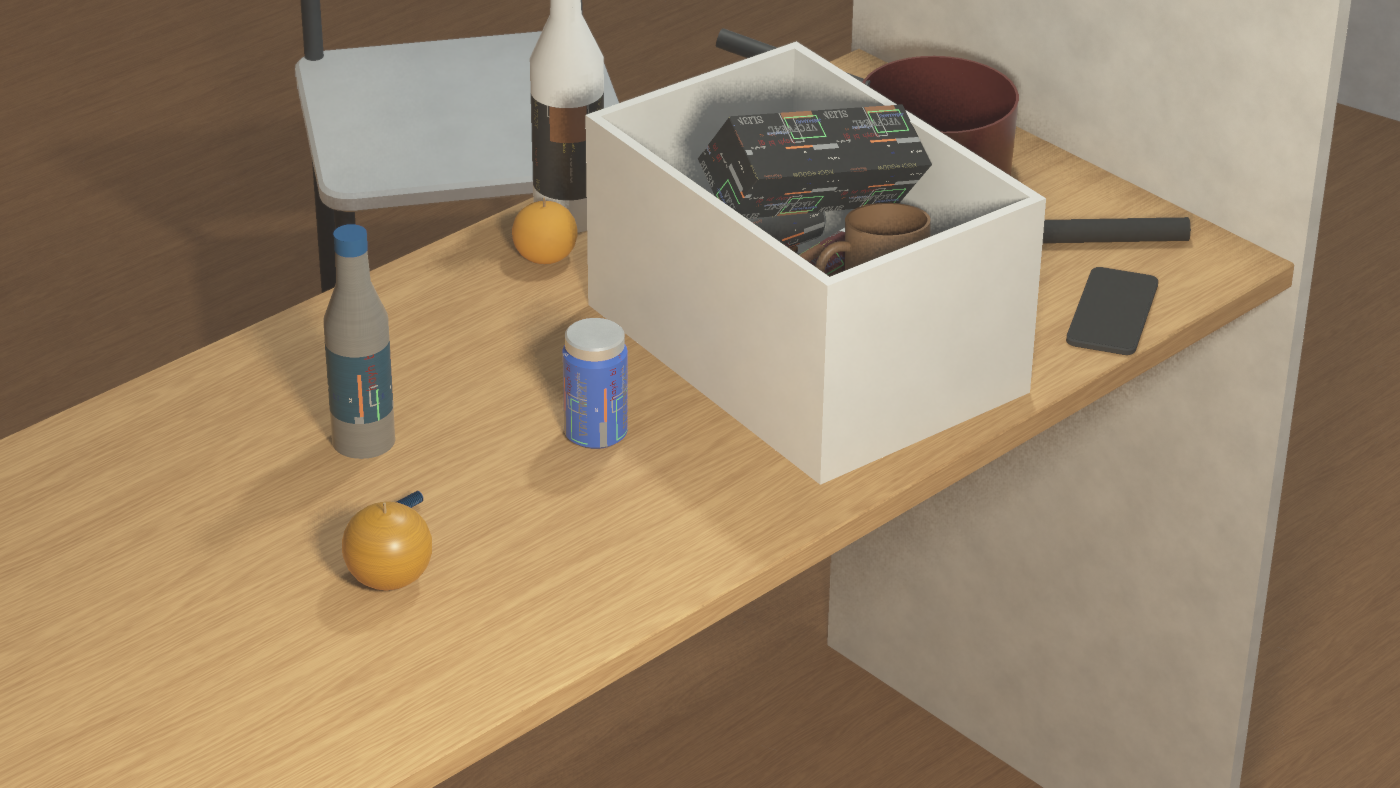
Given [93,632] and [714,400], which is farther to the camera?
[714,400]

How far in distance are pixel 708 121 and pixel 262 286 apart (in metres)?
1.856

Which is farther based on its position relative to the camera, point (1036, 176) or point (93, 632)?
point (1036, 176)

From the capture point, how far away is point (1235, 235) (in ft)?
10.707

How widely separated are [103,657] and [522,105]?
6.001ft

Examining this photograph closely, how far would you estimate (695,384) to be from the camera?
302.0 centimetres

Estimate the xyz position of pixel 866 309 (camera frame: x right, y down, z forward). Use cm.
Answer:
(15.1, -7.7, 281.5)

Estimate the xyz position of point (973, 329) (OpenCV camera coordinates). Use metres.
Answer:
(0.258, -0.061, 2.921)

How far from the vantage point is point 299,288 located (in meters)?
4.825

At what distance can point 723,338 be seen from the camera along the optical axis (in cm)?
294.7

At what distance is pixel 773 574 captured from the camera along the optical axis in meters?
2.799

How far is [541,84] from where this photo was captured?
3.166 m

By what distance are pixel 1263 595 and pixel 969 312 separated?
743mm

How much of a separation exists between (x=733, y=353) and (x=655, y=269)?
130mm

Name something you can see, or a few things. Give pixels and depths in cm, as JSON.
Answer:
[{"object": "bottle", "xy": [358, 354], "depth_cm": 285.4}, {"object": "jar", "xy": [595, 383], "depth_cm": 288.6}]

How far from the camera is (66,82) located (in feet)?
17.590

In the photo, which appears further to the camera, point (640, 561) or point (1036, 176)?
point (1036, 176)

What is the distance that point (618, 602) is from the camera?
274.5cm
